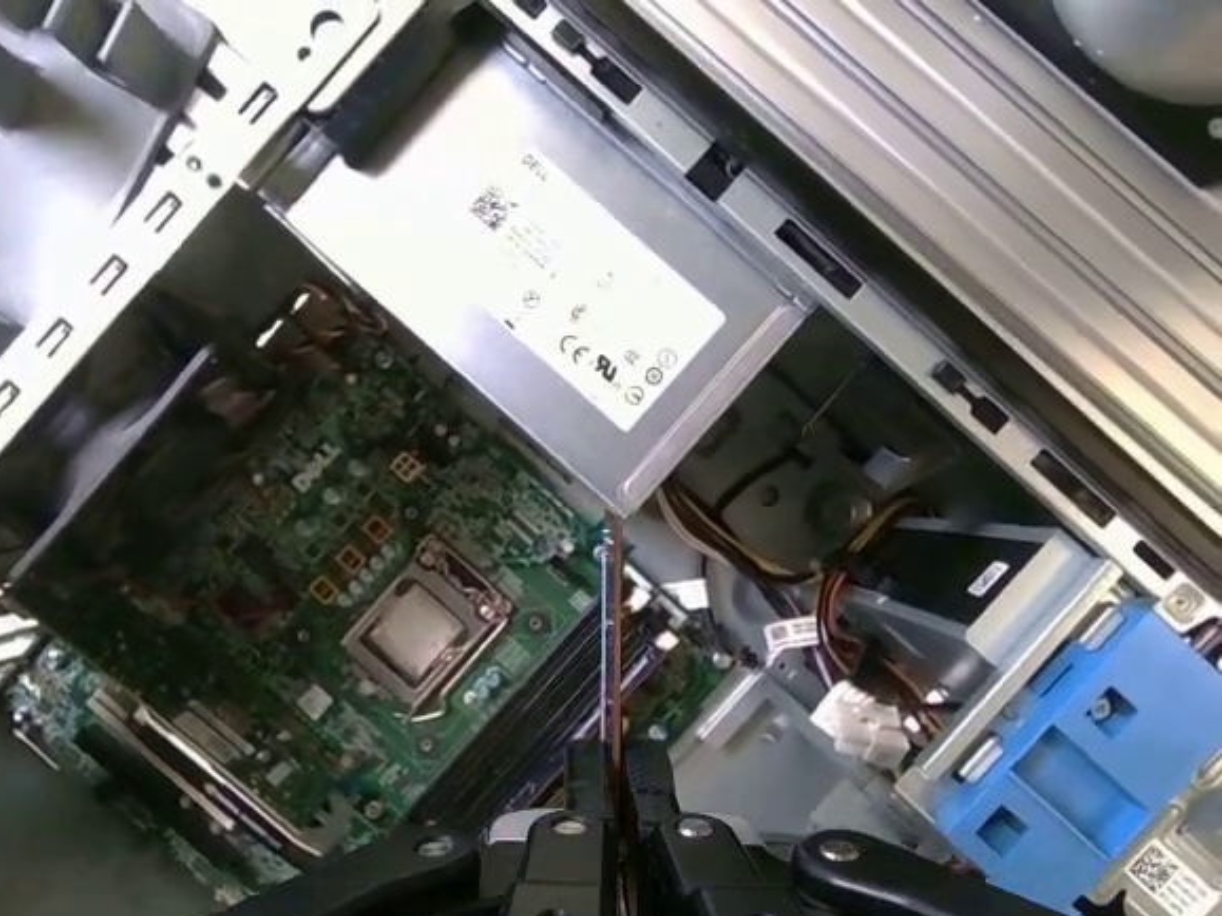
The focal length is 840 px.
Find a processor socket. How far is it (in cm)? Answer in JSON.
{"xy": [442, 613], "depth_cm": 37.4}
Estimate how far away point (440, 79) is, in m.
0.231
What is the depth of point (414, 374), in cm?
37.8
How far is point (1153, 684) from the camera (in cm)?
22.0
